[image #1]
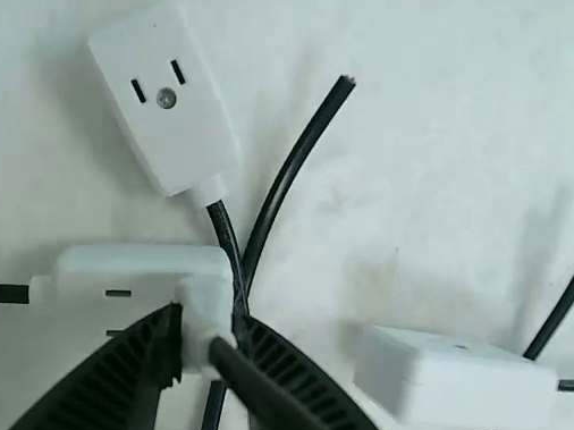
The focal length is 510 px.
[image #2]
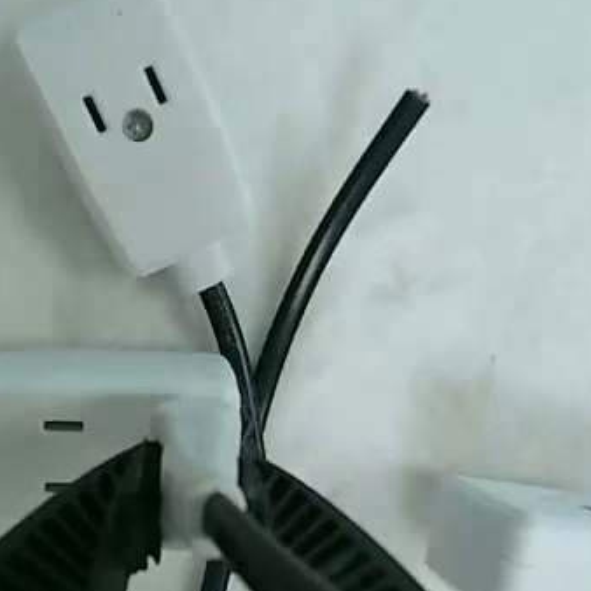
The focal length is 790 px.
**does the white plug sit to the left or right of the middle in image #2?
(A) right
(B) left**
(B) left

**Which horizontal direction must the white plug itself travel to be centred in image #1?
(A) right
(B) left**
(A) right

